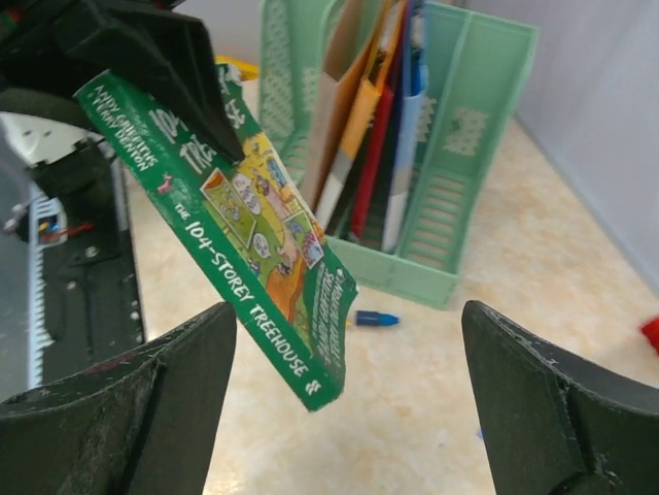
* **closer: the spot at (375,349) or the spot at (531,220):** the spot at (375,349)
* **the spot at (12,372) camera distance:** 0.55 m
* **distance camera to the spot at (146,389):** 0.09 m
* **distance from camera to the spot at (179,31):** 0.23 m
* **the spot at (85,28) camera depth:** 0.17 m
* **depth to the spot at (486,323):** 0.12 m
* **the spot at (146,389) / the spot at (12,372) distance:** 0.59 m
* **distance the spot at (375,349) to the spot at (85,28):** 0.49 m
